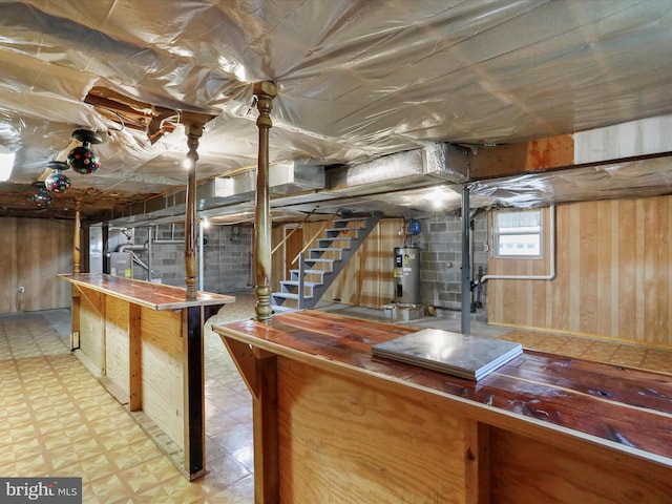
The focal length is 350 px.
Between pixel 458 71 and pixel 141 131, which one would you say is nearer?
pixel 458 71

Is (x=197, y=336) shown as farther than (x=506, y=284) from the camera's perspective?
No

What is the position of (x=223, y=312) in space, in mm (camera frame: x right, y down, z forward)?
(-1996, 1068, 6188)

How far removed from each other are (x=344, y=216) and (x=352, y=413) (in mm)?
4998

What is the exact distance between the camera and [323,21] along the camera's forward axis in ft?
3.58

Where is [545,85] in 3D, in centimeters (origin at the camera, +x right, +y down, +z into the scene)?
(92, -73, 153)

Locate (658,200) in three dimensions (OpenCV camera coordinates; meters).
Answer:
(3.82, -0.62, 4.14)

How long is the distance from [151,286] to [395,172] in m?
2.25

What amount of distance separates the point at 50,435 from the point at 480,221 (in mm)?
5562

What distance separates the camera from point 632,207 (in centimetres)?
430

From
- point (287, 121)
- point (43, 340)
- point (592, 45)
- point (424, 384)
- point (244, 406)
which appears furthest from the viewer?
point (43, 340)

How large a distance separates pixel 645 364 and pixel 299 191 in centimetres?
382

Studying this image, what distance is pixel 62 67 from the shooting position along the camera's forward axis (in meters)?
1.46

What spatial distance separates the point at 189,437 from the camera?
6.32ft

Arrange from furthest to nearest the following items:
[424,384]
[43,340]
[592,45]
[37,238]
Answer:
[37,238] > [43,340] > [592,45] > [424,384]

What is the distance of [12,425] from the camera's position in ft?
7.90

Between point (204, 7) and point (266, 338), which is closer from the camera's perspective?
point (204, 7)

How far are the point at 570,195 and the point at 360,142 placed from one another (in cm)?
326

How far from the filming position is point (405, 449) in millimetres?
1123

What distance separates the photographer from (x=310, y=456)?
1.44 metres

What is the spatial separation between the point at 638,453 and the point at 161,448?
2.41 metres

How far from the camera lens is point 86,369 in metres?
3.59

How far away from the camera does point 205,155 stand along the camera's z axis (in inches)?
111
